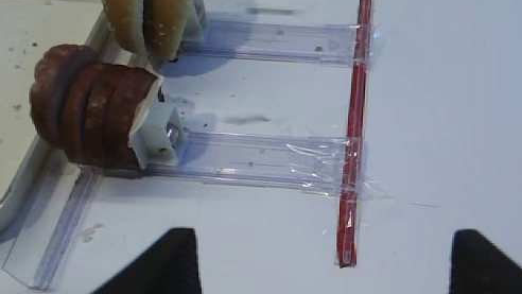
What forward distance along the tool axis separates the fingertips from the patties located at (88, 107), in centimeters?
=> 17.9 centimeters
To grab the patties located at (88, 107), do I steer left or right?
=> Left
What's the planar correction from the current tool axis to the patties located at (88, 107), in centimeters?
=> Left 13.2 centimeters / down 2.5 centimeters
